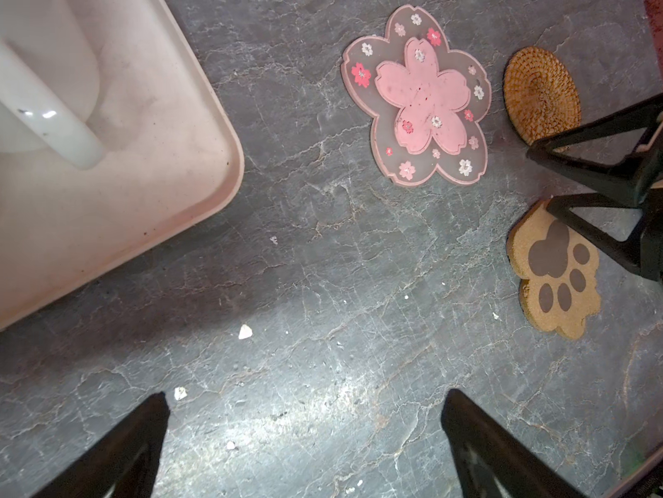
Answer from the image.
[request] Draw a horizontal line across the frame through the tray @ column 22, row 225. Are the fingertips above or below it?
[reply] below
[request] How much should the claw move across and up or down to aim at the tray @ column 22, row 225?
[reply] left 14.8 centimeters / up 3.1 centimeters
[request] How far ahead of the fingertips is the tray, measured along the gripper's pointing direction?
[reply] 7.7 centimeters
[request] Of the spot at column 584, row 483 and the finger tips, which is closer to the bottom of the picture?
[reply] the spot at column 584, row 483
